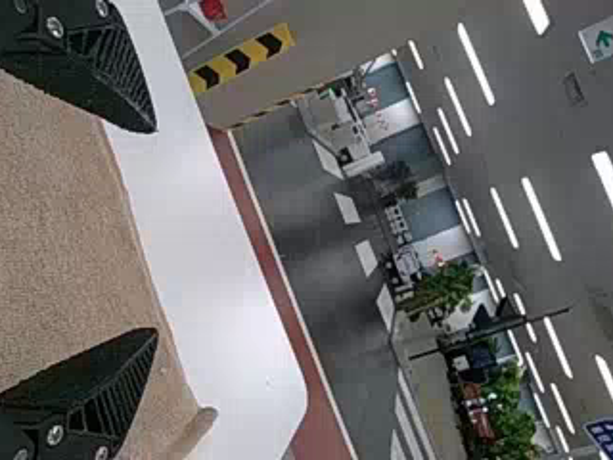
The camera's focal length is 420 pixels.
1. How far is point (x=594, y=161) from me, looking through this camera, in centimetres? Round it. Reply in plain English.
The range from the camera to point (x=594, y=161) is 357 cm.
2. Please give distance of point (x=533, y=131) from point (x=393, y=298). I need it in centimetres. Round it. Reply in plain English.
The distance separating point (x=533, y=131) and point (x=393, y=298) is roughly 454 cm.
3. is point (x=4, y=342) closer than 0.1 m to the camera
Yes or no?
no
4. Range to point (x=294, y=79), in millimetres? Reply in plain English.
From the lens, point (x=294, y=79) is about 2627 mm away.
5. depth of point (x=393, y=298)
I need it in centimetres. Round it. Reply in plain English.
From the lens, point (x=393, y=298) is about 851 cm away.
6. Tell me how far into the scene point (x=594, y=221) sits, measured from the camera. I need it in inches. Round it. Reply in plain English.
The range from the camera to point (x=594, y=221) is 165 in.
